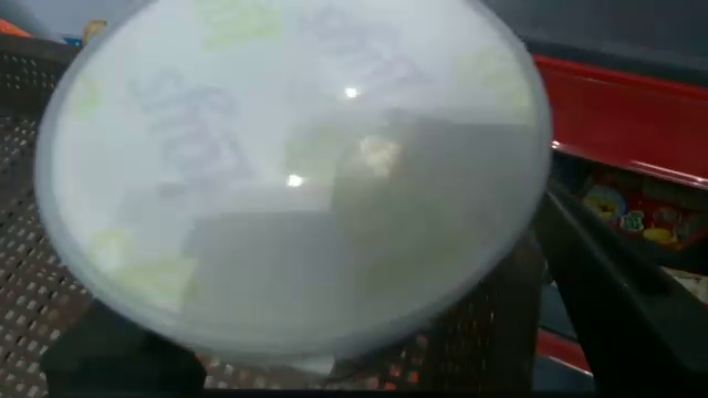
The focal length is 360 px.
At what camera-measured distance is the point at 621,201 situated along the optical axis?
19.06 inches

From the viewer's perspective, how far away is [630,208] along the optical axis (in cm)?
48.3

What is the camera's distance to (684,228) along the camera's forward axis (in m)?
0.47

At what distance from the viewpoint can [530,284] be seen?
0.18 metres

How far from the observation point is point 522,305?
0.578 ft

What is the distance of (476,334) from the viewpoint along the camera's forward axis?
188mm
